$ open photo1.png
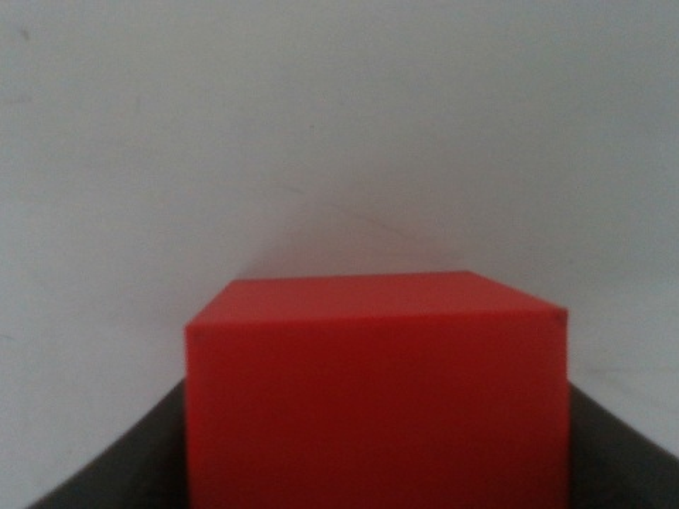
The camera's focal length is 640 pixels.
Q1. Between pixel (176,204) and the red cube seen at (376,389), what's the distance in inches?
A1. 2.6

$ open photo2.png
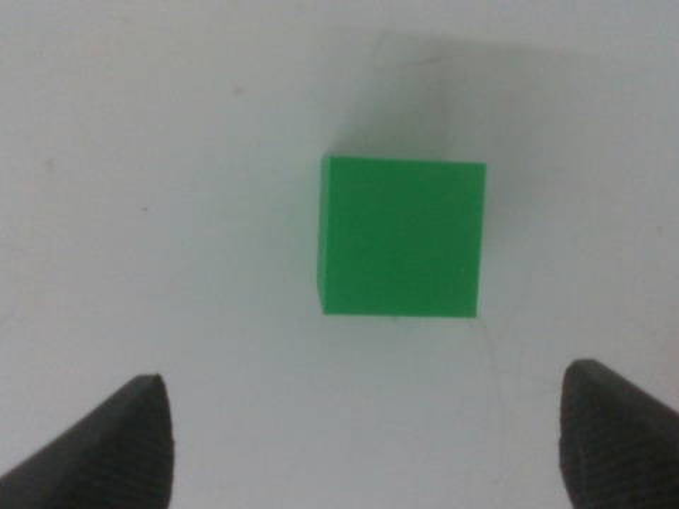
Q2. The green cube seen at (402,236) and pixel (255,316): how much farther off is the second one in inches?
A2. 2.1

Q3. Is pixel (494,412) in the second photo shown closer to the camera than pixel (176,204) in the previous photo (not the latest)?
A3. no

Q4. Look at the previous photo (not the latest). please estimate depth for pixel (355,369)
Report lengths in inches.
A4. 3.6

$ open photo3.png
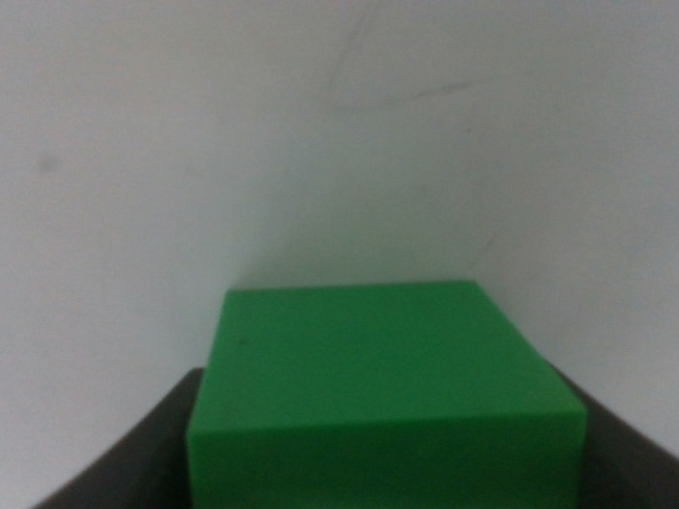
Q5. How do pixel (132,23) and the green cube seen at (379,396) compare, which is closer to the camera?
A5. green cube seen at (379,396)

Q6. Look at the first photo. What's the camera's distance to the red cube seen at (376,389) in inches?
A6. 3.6

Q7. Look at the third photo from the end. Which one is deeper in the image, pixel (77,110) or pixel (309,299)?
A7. pixel (77,110)

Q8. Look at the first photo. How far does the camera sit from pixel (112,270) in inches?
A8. 5.3

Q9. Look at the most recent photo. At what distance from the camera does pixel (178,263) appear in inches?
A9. 5.0

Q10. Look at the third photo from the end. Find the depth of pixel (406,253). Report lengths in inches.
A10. 5.4

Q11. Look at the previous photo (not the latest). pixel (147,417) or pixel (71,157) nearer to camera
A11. pixel (147,417)

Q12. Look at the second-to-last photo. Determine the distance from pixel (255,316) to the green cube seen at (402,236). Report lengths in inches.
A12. 3.2

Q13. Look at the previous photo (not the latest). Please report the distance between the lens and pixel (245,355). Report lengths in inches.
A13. 10.1

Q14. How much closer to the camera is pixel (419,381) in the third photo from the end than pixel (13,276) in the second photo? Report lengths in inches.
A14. 6.1

